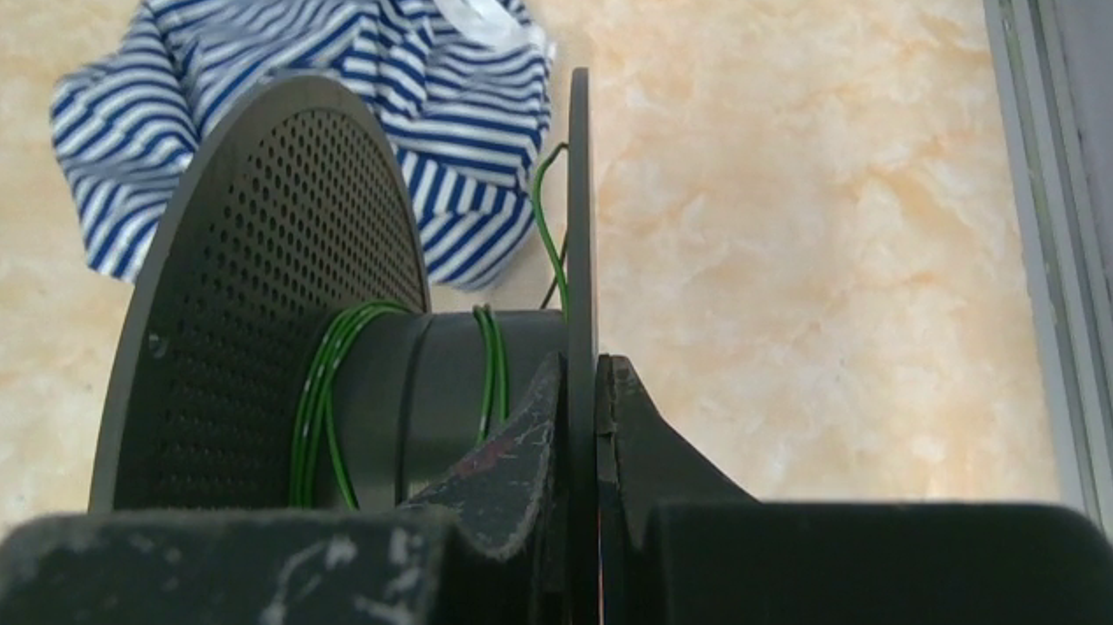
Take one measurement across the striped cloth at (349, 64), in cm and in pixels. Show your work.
Real size ≈ 20.9 cm
Opposite edges: (102, 58), (547, 70)
Size in pixels = √((547 - 102)² + (70 - 58)²) = 445 px
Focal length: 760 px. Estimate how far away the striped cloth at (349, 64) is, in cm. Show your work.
Depth = focal length × real size / size in pixels = 760 × 20.9 / 445 = 35.7 cm
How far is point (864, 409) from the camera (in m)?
0.378
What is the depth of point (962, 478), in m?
0.375
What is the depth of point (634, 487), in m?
0.082
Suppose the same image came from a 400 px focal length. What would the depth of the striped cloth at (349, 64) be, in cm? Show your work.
Depth = focal length × real size / size in pixels = 400 × 20.9 / 445 = 18.8 cm
